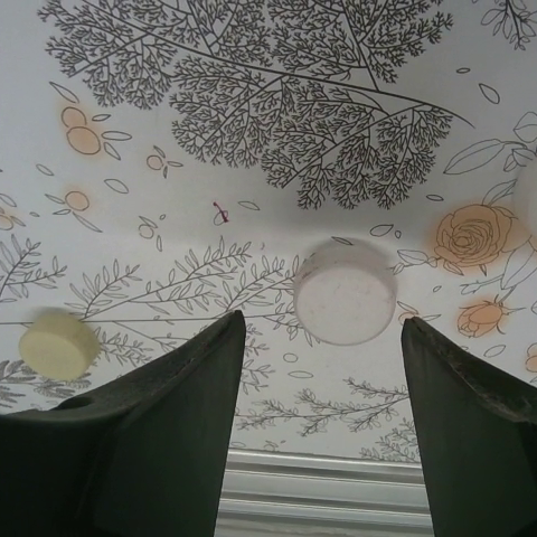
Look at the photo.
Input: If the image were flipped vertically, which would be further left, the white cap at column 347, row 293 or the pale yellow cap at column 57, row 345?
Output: the pale yellow cap
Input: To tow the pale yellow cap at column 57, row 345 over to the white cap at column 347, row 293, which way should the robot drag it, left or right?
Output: right
